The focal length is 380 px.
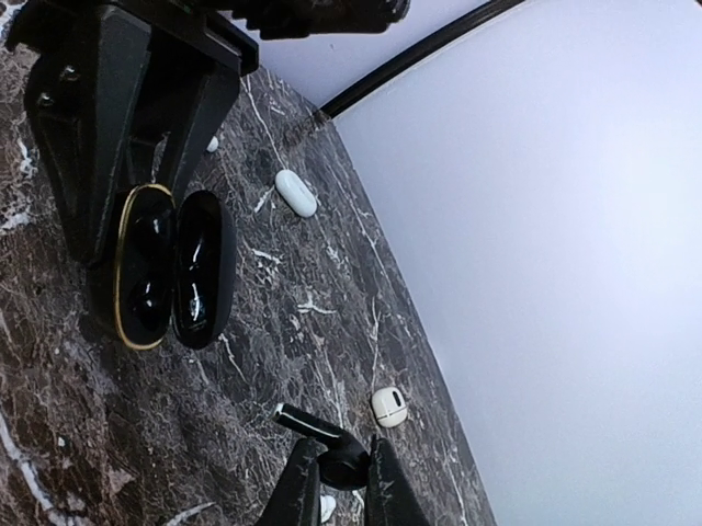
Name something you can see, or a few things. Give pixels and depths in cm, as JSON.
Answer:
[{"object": "black earbud", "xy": [318, 430], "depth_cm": 9.2}]

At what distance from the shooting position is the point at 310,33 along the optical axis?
102 millimetres

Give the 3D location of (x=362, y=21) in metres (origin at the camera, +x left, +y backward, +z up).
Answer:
(-0.006, -0.092, 0.069)

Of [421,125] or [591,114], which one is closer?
[591,114]

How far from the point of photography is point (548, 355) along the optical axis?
0.579 metres

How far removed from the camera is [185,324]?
117mm

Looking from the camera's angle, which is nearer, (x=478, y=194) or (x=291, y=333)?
(x=291, y=333)

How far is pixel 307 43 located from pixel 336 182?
0.309 m

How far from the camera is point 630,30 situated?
0.523 metres

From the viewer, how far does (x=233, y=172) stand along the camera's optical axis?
381 millimetres

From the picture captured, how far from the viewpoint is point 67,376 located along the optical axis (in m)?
0.154

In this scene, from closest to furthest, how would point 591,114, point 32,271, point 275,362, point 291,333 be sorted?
point 32,271, point 275,362, point 291,333, point 591,114

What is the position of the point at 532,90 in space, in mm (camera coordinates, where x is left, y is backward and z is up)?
(-387, -635, 350)

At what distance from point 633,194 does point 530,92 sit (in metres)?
0.286

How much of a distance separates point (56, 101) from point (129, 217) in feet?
0.200

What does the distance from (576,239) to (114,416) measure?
69.0cm

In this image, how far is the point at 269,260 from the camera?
367 millimetres

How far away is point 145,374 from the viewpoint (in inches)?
7.77
